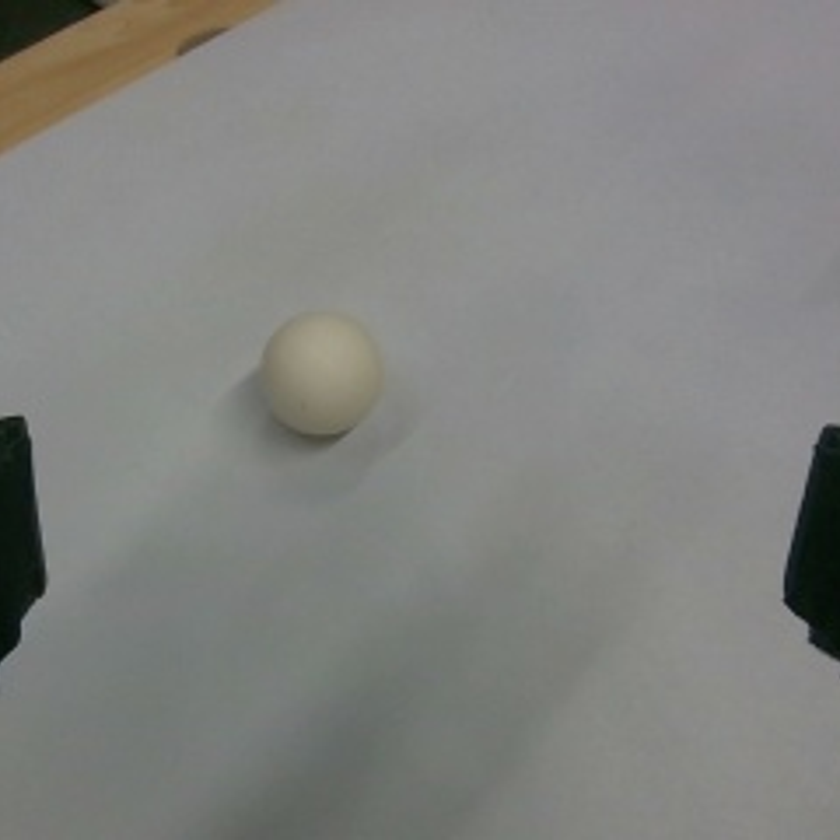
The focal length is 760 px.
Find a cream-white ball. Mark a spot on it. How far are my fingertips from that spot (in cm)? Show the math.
Where the fingertips would meet: at (407, 470), depth: about 11.4 cm
Cream-white ball: at (320, 358), depth: about 23.3 cm
Ahead = object depth - fingertip depth = 23.3 - 11.4 = 11.9 cm
Right of the fingertips: about -1.7 cm
Down from the fingertips: about -2.6 cm
Straight-line distance = sqrt(ahead^2 + right^2 + down^2) = sqrt(11.9^2 + (-1.7)^2 + (-2.6)^2) = 12.3 cm
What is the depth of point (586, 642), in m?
0.221
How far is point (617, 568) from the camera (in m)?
0.233
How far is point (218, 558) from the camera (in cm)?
23.6
